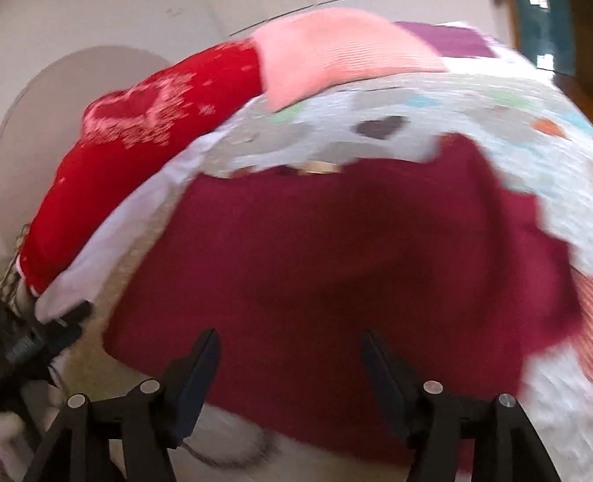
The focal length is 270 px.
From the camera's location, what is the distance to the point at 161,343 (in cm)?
21.1

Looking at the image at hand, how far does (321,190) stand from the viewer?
0.28 meters

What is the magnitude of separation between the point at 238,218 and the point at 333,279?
0.418ft

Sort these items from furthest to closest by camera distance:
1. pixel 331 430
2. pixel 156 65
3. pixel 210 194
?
pixel 156 65
pixel 210 194
pixel 331 430

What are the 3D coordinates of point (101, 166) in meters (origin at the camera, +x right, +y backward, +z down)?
(-0.402, -0.445, -0.163)

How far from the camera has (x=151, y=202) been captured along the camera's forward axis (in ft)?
1.46

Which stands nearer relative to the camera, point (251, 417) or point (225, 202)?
point (251, 417)

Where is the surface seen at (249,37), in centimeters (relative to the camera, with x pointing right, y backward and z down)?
(-14.1, -66.6, -63.8)

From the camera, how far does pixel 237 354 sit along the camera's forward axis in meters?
0.19

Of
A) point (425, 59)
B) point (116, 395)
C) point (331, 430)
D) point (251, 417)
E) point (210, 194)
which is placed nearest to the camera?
point (331, 430)

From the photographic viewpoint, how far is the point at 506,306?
132 millimetres

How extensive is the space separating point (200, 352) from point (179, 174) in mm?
458

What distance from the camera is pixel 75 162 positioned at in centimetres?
42.2

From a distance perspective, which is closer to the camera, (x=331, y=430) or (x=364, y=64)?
(x=331, y=430)

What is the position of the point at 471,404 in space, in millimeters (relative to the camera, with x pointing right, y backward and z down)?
(57, -62, 51)

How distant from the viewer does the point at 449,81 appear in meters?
0.40

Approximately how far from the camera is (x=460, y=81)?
395 millimetres

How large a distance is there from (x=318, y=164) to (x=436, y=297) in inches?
8.90

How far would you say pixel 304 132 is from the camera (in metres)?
0.42

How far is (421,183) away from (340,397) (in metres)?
0.19

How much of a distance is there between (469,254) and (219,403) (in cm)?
21.4

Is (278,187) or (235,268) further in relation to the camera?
(278,187)

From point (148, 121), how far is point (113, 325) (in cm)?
46.6
